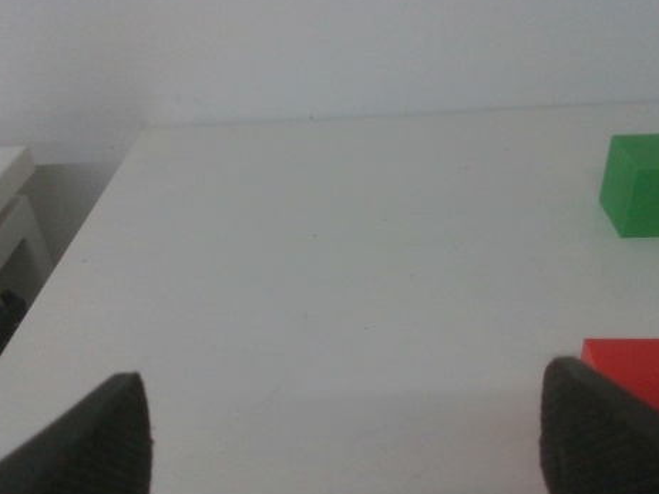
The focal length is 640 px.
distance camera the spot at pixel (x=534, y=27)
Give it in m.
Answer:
0.578 metres.
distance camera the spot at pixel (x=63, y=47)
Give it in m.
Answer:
0.592 metres.
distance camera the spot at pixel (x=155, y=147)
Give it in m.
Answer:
0.617 metres.
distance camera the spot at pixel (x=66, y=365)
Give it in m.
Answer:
0.353 metres.
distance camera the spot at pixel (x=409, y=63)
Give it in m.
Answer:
0.594 metres.
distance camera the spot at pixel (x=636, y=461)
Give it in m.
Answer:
0.086 metres.
